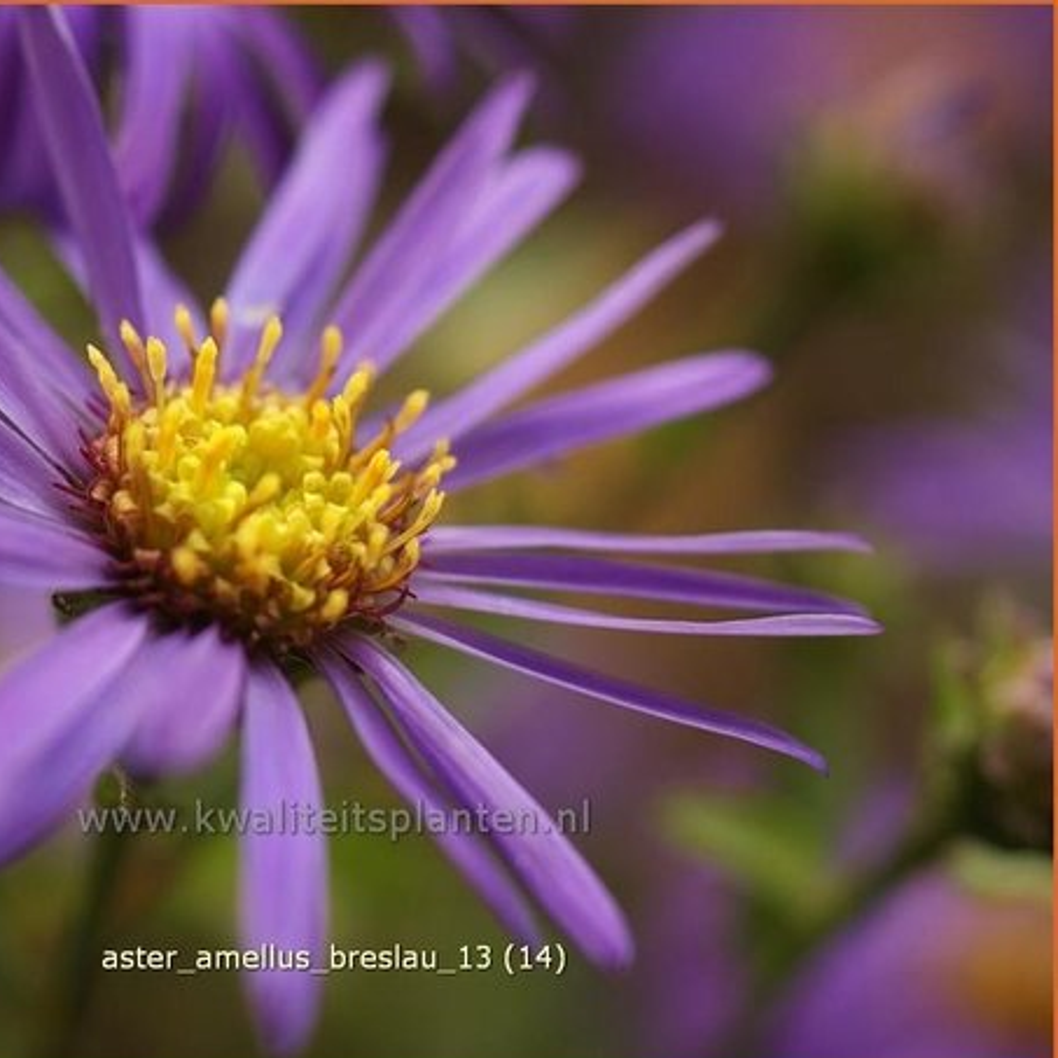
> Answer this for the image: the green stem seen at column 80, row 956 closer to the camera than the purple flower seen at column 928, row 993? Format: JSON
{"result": true}
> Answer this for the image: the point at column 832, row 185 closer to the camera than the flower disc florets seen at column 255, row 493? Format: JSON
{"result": false}
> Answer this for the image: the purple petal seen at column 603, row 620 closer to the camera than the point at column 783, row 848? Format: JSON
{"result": true}
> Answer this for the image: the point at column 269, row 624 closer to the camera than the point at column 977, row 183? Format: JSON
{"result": true}
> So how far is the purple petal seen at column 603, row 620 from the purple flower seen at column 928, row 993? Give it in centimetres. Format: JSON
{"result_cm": 5.4}
